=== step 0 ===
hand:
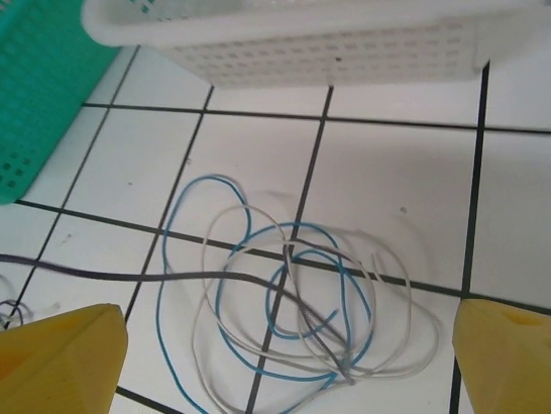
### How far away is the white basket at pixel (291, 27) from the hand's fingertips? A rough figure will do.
around 132 millimeters

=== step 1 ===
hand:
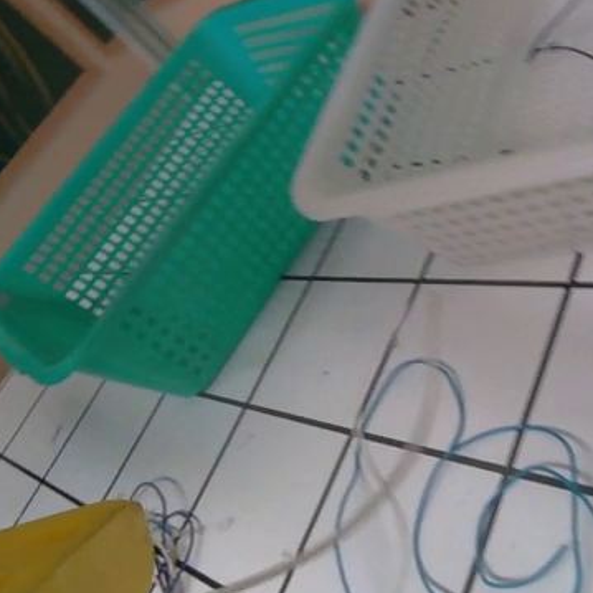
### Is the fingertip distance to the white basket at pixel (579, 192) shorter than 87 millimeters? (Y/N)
N

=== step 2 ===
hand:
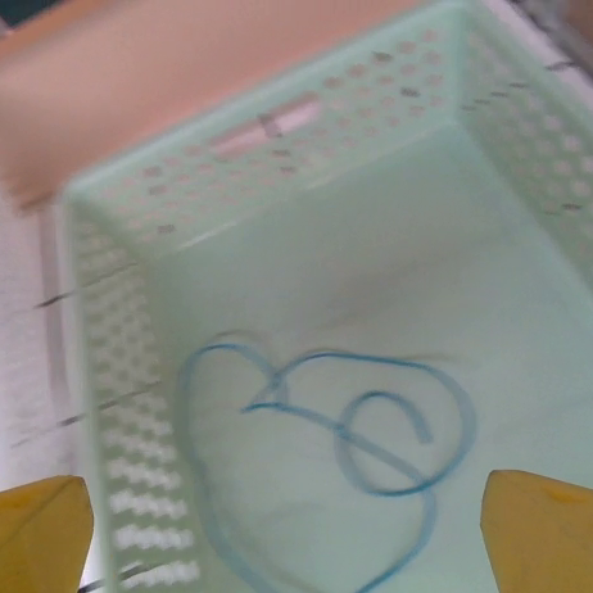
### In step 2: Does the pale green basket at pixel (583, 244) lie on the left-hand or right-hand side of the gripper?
right

